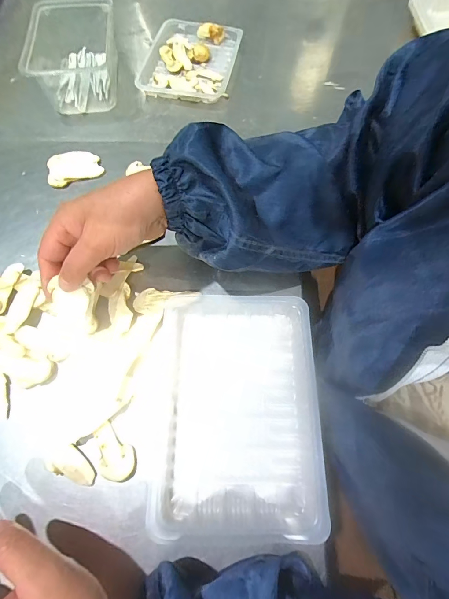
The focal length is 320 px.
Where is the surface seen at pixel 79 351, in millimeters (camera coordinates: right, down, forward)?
(-148, 53, 323)

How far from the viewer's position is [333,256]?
1.055 feet

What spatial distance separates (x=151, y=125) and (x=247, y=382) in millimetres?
388

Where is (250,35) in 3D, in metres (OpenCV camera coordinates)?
(0.046, -0.473, 0.566)

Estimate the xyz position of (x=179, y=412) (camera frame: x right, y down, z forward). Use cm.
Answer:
(-4.3, 10.8, 30.2)

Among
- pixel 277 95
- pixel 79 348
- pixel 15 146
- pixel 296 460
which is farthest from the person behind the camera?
pixel 277 95

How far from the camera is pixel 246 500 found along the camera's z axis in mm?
275

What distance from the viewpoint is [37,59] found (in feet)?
1.60

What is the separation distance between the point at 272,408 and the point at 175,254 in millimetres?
198

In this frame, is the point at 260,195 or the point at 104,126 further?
the point at 104,126

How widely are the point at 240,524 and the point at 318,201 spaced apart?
28.7 centimetres

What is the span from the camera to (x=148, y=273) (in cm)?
35.6

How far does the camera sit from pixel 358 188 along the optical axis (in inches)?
11.09

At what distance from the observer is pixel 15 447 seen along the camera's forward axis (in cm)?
29.1

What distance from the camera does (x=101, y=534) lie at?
269 mm

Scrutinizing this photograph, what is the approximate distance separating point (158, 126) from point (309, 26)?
0.40 m

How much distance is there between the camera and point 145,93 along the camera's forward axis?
46.9 cm

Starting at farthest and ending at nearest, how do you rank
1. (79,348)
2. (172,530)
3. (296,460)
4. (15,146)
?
(15,146)
(79,348)
(296,460)
(172,530)

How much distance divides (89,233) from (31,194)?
0.22 metres

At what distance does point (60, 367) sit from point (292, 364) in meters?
0.23

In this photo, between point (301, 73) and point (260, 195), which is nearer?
point (260, 195)

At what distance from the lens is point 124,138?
1.496ft
